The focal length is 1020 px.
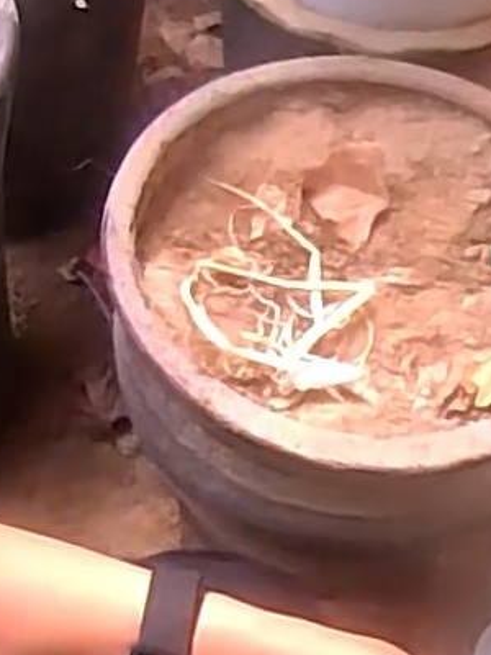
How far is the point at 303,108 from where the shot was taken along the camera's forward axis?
76.6cm

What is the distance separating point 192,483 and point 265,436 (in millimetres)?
128

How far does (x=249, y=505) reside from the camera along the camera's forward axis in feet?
2.24

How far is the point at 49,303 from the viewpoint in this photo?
1.02 m

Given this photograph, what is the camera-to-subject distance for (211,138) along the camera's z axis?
0.75 meters

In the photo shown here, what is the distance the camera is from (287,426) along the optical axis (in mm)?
602

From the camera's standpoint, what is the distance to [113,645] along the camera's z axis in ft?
1.51

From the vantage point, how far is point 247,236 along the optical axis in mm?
753

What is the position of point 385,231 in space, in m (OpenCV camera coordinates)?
(0.098, -0.068, 0.734)

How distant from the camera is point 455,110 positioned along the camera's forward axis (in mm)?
761

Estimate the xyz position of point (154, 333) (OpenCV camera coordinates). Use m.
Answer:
(-0.055, 0.003, 0.629)

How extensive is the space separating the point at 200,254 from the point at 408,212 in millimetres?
149

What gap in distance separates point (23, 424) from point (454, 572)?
0.39 m

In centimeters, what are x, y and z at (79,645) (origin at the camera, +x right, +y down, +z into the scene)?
(-7.2, 13.4, 46.1)

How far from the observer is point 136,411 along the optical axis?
726 mm

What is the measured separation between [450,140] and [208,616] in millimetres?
420
